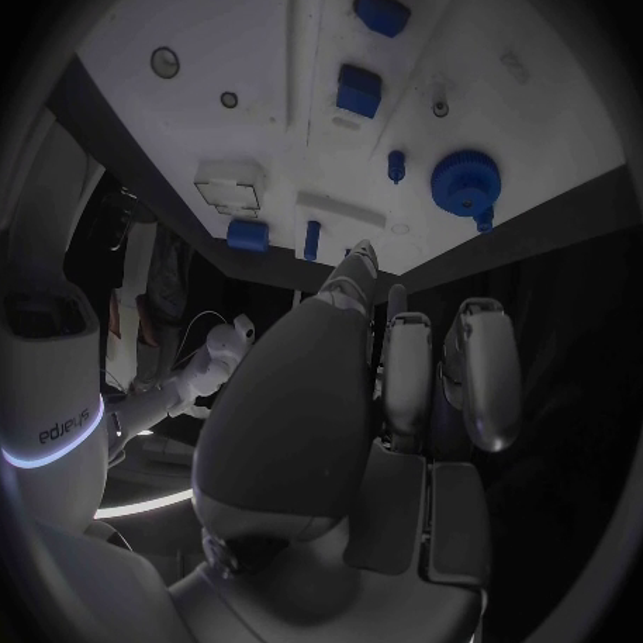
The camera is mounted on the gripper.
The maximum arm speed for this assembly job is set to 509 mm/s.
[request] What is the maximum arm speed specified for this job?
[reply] 509 mm/s
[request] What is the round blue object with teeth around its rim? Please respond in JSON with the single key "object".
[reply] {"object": "gear"}
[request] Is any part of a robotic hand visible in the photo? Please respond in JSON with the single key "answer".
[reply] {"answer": "yes"}
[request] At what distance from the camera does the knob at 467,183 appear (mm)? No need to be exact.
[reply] 107 mm
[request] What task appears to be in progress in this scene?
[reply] A robot appears to be handling or assembling blue parts on a white work surface.
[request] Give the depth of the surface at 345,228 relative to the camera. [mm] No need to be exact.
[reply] 230 mm
